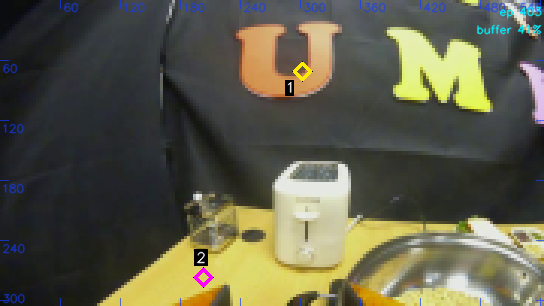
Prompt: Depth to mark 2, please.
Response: 309 millimeters

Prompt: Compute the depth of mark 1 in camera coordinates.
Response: 638 millimeters

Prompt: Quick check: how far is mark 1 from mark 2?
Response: 638 millimeters

